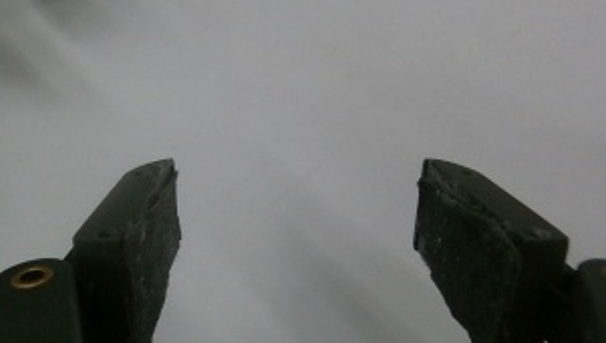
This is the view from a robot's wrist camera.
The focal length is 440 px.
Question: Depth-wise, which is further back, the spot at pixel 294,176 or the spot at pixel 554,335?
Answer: It's the spot at pixel 294,176.

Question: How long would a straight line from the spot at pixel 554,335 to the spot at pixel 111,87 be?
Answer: Roughly 8.1 inches.

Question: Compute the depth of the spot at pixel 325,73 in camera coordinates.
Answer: It's roughly 8.2 inches from the lens.

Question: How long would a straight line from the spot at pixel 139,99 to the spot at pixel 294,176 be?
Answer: About 3.5 inches.

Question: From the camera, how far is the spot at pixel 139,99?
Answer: 8.1 inches.

